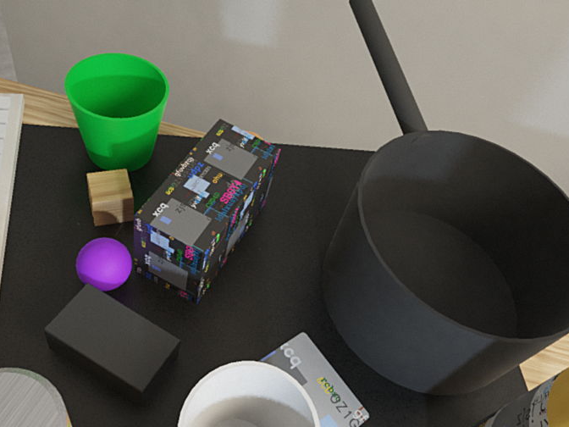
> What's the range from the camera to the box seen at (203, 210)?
Approximately 42.1 centimetres.
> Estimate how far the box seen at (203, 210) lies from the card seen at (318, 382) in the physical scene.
16.7 centimetres or so.
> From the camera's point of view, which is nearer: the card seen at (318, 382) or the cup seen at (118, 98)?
Pretty sure it's the card.
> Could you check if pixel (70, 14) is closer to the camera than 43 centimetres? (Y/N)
N
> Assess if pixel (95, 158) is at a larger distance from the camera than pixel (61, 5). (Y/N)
N
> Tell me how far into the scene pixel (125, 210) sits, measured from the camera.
48.2 centimetres or so.
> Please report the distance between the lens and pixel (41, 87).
That's 104.7 centimetres.
